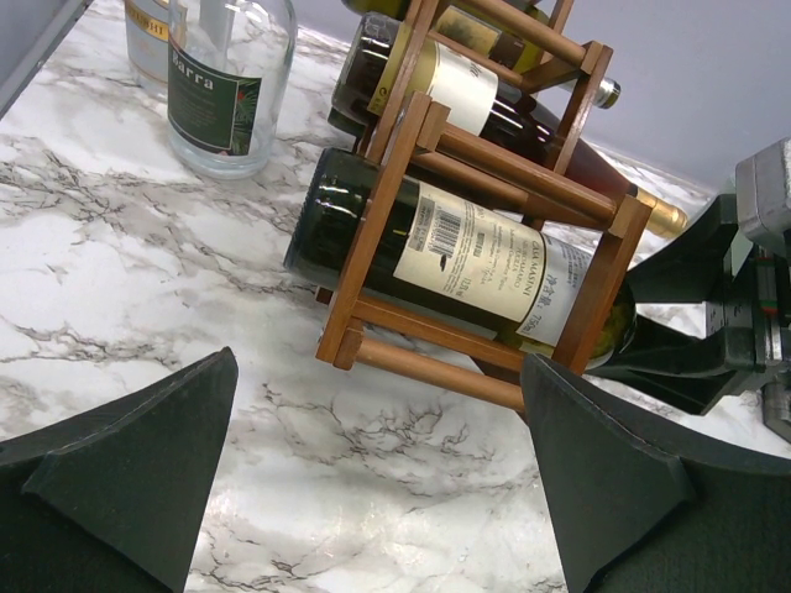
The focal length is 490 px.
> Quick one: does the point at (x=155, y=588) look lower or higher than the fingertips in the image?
lower
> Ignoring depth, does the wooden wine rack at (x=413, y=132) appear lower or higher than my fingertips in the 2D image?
higher
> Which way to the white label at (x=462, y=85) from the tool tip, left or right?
right
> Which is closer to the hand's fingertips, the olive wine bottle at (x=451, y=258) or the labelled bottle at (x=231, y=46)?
olive wine bottle
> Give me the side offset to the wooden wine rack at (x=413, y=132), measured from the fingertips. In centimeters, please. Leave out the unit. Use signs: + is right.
1.3
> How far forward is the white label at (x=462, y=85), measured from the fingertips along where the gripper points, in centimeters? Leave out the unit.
25.1
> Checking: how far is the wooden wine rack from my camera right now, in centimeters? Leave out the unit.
20.5
